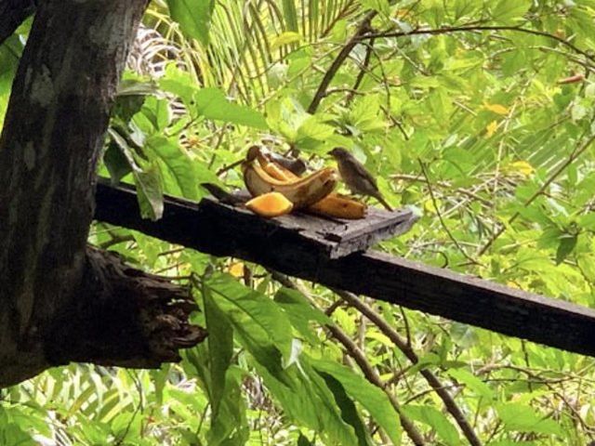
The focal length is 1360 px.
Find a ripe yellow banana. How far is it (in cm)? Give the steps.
Position in the image: (290, 188)
Edges: (244, 178), (333, 190)
Size in pixels = √((333 - 244)² + (190 - 178)²) = 90 px
True size ≈ 15.0 cm
Depth = focal length · true size / size in pixels = 1360 · 15.0 / 90 = 226.7 cm
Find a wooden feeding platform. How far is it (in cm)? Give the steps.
Position in the image: (323, 227)
Edges: (199, 206), (403, 232)
Size in pixels = √((403 - 199)² + (232 - 206)²) = 206 px
True size ≈ 33.0 cm
Depth = focal length · true size / size in pixels = 1360 · 33.0 / 206 = 217.9 cm
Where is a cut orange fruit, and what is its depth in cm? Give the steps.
Position in the image: (270, 204)
Edges: (246, 204), (292, 205)
Size in pixels = √((292 - 246)² + (205 - 204)²) = 46 px
True size ≈ 7.3 cm
Depth = focal length · true size / size in pixels = 1360 · 7.3 / 46 = 215.8 cm
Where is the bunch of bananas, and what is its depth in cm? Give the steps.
Position in the image: (294, 190)
Edges: (244, 175), (365, 210)
Size in pixels = √((365 - 244)² + (210 - 175)²) = 126 px
True size ≈ 21.4 cm
Depth = focal length · true size / size in pixels = 1360 · 21.4 / 126 = 231.0 cm
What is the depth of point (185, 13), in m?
2.241
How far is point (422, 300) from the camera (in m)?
2.182
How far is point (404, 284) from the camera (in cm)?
216.8
